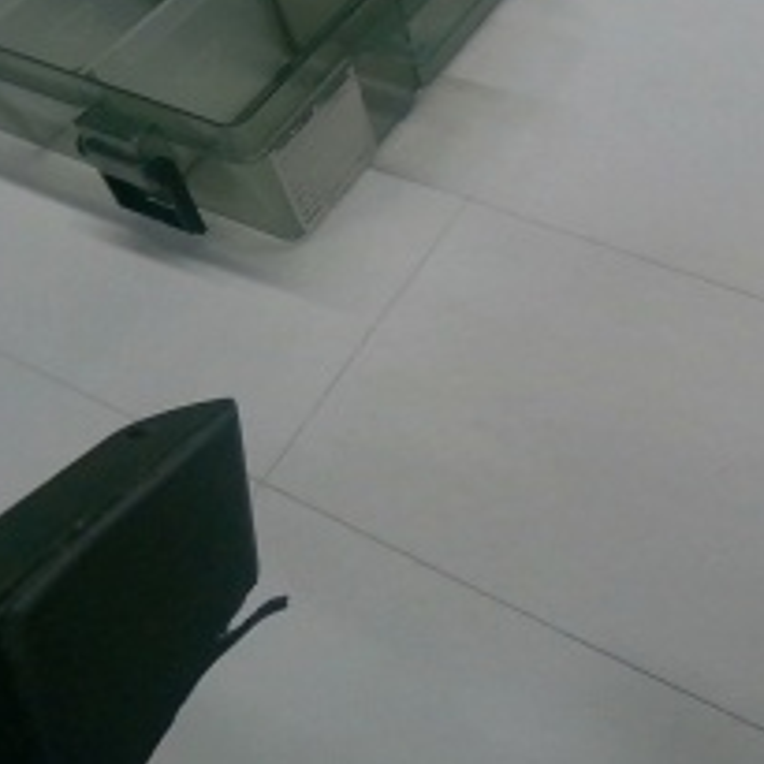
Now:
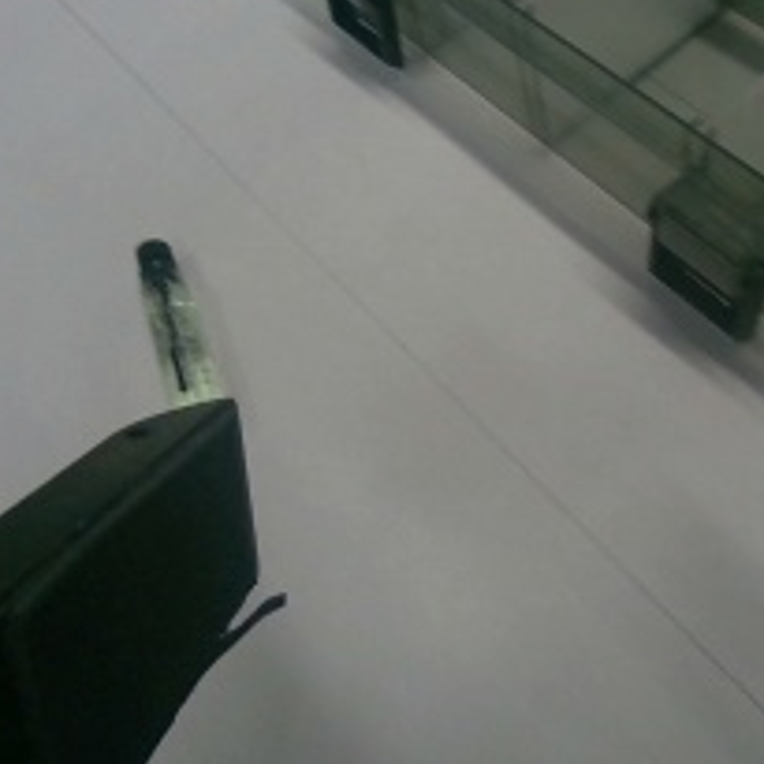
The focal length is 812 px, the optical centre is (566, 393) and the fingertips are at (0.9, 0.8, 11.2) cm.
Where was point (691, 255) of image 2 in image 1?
[120, 172]
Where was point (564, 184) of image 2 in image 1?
[59, 169]
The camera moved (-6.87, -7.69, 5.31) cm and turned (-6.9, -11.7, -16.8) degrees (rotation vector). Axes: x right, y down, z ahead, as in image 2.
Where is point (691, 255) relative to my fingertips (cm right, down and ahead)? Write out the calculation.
In image 1: (120, 172)
Lens distortion: small
Without the rotation = (120, 172) rotated by (6.9, 11.7, 16.8) degrees = (390, -9)
Disparity in x = 390 − 691 = -301 px
Pixels from centre = 390 − 566 = -176 px
Depth = (focal length × move right − pixels from centre × move ahead) ÷ disparity = (812 × (-6.87) − (-176) × 5.31) ÷ (-301) = (-5578.44 − (-934.56)) ÷ (-301) = -4643.88 ÷ (-301) = 15.4 cm
Right of the camera = (x − centre x) × depth ÷ focal length = (691 − 566) × 15.4 ÷ 812 = 2.4 cm
Down from the camera = (y − centre y) × depth ÷ focal length = (255 − 393) × 15.4 ÷ 812 = -2.6 cm
Offset = (right, down, depth) − fingertips = (2.4, -2.6, 15.4) − (0.9, 0.8, 11.2) = (1.5, -3.4, 4.2) cm
Between the fingers? no
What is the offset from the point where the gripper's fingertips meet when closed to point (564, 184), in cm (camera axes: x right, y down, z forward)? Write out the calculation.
In image 1: (59, 169)
Lens distortion: small
Without the rotation = (59, 169) rotated by (6.9, 11.7, 16.8) degrees = (339, -24)
Disparity in x = 339 − 564 = -225 px
Pixels from centre = 339 − 566 = -227 px
Depth = (focal length × move right − pixels from centre × move ahead) ÷ disparity = (812 × (-6.87) − (-227) × 5.31) ÷ (-225) = (-5578.44 − (-1205.37)) ÷ (-225) = -4373.07 ÷ (-225) = 19.4 cm
Right of the camera = (x − centre x) × depth ÷ focal length = (564 − 566) × 19.4 ÷ 812 = 0.0 cm
Down from the camera = (y − centre y) × depth ÷ focal length = (184 − 393) × 19.4 ÷ 812 = -5.0 cm
Offset = (right, down, depth) − fingertips = (0.0, -5.0, 19.4) − (0.9, 0.8, 11.2) = (-0.9, -5.8, 8.2) cm
Between the fingers? no
